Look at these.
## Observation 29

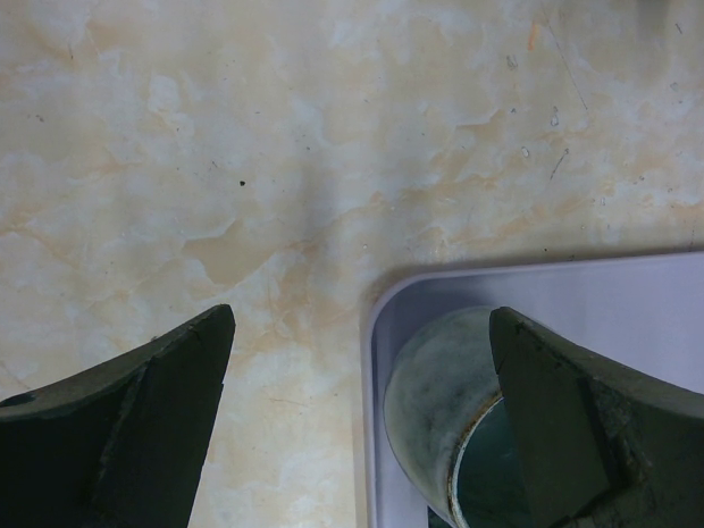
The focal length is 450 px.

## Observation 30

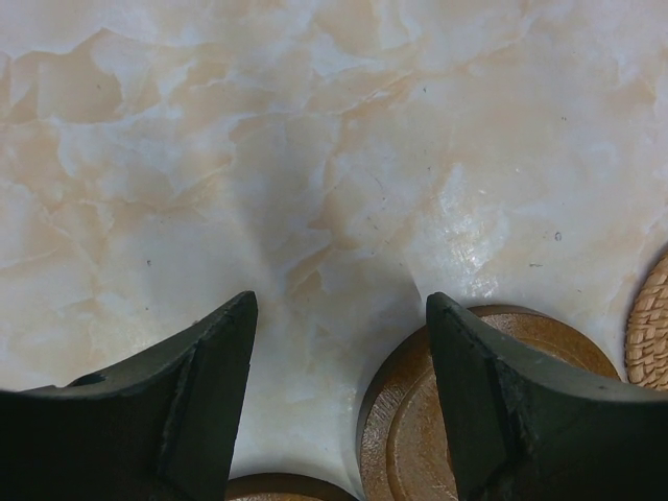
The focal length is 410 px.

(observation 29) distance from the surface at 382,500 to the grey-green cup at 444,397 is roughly 0.12 m
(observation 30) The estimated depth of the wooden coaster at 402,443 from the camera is 0.15 m.
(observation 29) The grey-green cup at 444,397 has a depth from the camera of 0.17 m.
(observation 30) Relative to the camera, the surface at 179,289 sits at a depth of 0.15 m.
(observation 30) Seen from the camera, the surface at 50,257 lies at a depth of 0.15 m.
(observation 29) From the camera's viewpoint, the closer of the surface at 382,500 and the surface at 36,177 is the surface at 36,177.
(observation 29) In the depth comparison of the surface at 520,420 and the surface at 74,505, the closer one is the surface at 74,505.
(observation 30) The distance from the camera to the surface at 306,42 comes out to 0.14 m.
